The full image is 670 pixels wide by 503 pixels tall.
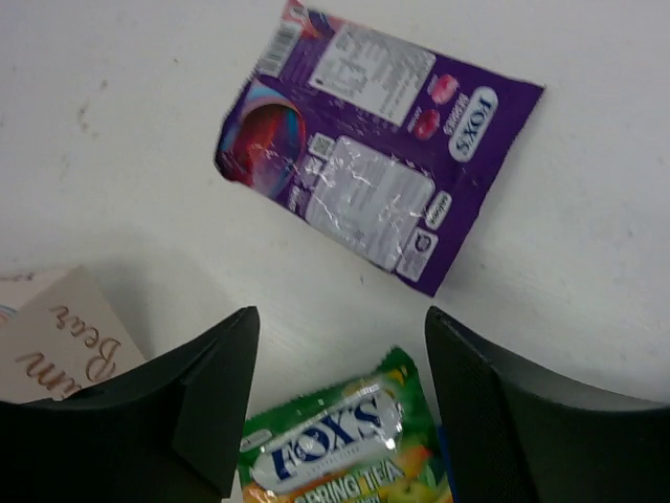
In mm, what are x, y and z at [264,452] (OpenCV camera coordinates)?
(-46, 112, 236)

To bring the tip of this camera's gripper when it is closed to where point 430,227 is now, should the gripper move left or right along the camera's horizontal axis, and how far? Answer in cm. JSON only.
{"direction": "right", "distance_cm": 5.1}

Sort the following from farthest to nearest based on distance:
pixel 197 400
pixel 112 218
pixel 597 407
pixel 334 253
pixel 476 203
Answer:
pixel 112 218 → pixel 334 253 → pixel 476 203 → pixel 197 400 → pixel 597 407

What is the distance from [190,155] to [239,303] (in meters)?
0.117

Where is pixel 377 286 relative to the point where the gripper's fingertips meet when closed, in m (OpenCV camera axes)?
(0.023, 0.000, 0.111)

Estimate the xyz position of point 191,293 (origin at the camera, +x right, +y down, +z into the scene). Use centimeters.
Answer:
(-11.1, 2.6, 30.0)

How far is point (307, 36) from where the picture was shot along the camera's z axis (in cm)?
25.1

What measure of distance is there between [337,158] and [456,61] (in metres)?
0.092

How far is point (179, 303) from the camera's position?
0.302 m

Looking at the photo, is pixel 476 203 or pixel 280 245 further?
pixel 280 245

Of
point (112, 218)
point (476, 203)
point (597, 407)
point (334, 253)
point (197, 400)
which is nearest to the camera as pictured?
point (597, 407)

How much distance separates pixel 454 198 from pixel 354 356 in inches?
4.54

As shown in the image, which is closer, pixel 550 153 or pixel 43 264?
pixel 550 153

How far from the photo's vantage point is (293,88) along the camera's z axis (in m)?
0.245

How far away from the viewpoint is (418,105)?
0.236 metres

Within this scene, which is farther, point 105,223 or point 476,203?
point 105,223

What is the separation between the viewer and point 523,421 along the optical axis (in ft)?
0.223

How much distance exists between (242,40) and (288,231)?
146 mm

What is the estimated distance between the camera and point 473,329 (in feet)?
0.796

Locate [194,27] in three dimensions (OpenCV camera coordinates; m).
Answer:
(-0.113, -0.175, 0.310)

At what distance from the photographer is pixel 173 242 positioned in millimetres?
306

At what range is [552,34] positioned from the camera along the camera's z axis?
23.7cm

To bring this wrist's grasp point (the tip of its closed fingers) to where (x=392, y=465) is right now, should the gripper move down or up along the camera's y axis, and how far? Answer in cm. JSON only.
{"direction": "down", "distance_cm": 8.9}

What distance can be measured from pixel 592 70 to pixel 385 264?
0.160 metres

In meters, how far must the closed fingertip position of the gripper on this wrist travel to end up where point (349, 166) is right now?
0.114

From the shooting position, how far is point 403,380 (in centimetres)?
21.8

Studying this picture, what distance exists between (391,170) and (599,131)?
118mm
